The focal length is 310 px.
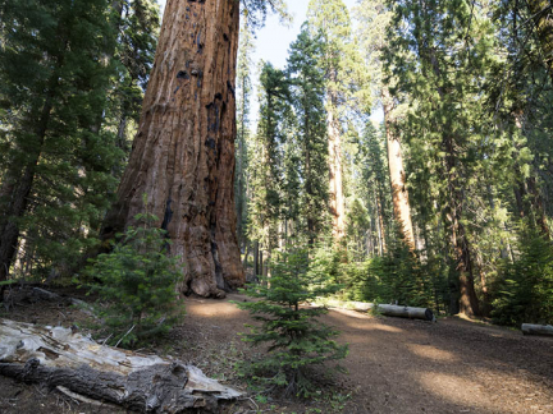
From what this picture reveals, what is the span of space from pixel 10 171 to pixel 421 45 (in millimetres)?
13202

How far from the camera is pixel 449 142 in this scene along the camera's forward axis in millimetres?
10790

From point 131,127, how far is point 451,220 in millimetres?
27160

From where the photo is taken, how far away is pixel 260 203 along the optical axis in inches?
798

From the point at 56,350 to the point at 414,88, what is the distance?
495 inches

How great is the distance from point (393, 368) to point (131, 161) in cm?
659

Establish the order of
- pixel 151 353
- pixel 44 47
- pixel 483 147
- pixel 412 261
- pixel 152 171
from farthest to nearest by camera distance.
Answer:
pixel 412 261
pixel 483 147
pixel 152 171
pixel 44 47
pixel 151 353

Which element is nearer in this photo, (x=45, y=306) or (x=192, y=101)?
(x=45, y=306)

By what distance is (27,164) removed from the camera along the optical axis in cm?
505

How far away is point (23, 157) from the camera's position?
16.4ft

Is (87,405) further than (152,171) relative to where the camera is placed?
No

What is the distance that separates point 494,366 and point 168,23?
9908mm

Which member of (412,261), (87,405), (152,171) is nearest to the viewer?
(87,405)

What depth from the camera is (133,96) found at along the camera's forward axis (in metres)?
11.6

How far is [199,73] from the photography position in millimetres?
7731

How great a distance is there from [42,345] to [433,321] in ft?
26.8

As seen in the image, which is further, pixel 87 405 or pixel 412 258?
pixel 412 258

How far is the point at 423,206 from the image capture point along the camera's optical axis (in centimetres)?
1166

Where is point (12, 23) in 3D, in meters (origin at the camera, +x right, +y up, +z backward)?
(-4.20, 2.95, -5.26)

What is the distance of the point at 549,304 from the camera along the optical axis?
8253 millimetres

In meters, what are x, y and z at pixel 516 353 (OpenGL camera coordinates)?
(4.19, -2.54, -5.26)

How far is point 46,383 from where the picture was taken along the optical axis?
312 cm

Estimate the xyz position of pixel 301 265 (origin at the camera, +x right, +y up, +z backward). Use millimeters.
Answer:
(292, -634, -3490)
